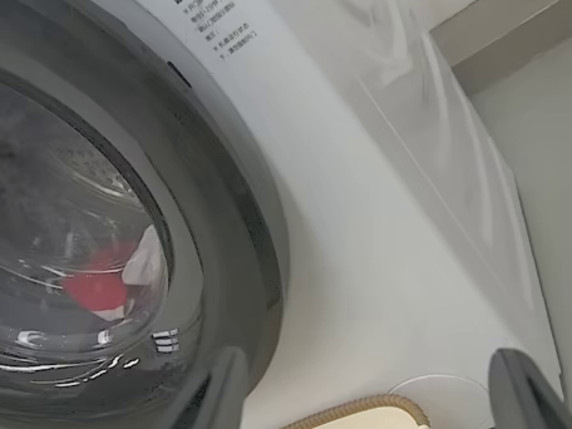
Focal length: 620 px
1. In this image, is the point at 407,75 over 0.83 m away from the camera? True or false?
False.
